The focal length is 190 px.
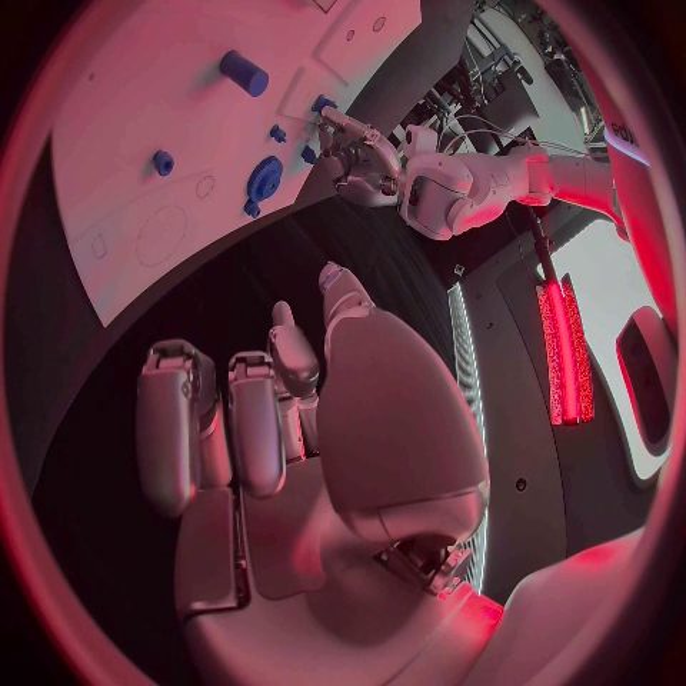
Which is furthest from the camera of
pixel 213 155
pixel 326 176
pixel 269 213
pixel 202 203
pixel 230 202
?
pixel 326 176

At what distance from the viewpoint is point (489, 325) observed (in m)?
1.627

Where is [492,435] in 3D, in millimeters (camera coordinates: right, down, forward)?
(1123, 542, 1075)

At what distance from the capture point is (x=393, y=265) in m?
1.547

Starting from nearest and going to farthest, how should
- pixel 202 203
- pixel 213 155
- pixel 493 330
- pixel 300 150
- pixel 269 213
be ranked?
pixel 213 155
pixel 202 203
pixel 300 150
pixel 269 213
pixel 493 330

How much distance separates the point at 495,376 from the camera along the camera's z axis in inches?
51.29

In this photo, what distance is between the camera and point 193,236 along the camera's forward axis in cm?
18.4

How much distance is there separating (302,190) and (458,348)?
79.67 inches

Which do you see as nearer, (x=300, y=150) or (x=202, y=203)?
(x=202, y=203)

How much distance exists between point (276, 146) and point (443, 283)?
109.52 inches

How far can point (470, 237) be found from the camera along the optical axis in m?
2.146

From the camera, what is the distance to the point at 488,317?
1.688m

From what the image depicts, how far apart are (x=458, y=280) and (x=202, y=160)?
9.738 ft

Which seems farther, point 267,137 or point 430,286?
point 430,286

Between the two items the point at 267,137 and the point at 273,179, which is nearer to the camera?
the point at 267,137

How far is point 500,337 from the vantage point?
1.433 m

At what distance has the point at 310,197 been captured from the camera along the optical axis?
45.9 cm

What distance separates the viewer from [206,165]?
0.123 metres

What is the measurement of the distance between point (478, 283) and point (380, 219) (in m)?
1.515

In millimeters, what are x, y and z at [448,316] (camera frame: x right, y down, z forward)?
(1365, -260, 2160)

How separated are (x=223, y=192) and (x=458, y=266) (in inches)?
113.99

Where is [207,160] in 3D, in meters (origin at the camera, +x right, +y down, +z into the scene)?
(-0.119, -0.133, 0.121)

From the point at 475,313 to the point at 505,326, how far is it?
462 mm
